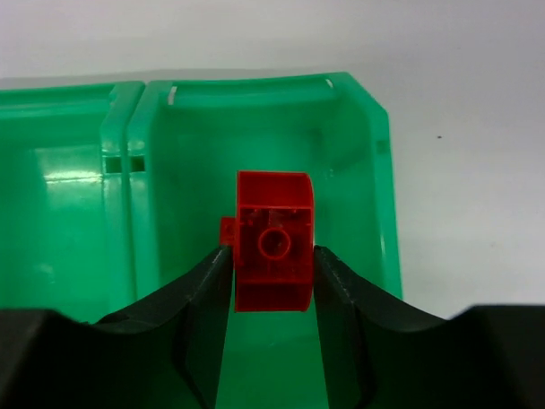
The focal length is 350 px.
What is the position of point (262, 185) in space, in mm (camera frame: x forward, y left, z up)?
(147, 4, 8)

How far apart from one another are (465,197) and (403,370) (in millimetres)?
232

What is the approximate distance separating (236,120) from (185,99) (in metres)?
0.033

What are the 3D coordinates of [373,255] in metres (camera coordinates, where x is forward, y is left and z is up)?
(0.169, -0.048, -0.024)

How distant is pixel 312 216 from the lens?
0.462 feet

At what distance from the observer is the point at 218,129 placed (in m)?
0.221

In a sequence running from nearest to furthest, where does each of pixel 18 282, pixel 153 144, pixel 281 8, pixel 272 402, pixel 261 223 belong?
pixel 261 223, pixel 153 144, pixel 272 402, pixel 18 282, pixel 281 8

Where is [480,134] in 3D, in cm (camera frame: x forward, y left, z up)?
(25.2, -15.0, 5.1)

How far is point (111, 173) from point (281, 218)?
0.076 metres

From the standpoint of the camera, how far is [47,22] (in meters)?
0.227

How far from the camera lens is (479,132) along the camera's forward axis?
0.252m

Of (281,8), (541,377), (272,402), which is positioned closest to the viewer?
(541,377)

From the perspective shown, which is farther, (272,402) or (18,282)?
(18,282)

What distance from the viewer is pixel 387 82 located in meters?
0.247

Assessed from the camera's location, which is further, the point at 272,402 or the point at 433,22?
the point at 433,22

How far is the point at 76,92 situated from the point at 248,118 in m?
0.095

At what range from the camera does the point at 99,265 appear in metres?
0.221

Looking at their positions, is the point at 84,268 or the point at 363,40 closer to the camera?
the point at 84,268

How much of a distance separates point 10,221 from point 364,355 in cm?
23.8

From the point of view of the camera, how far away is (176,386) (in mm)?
70

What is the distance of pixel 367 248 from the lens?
0.176 m

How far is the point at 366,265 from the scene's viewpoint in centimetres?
17.9

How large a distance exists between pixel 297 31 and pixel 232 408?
0.780 ft
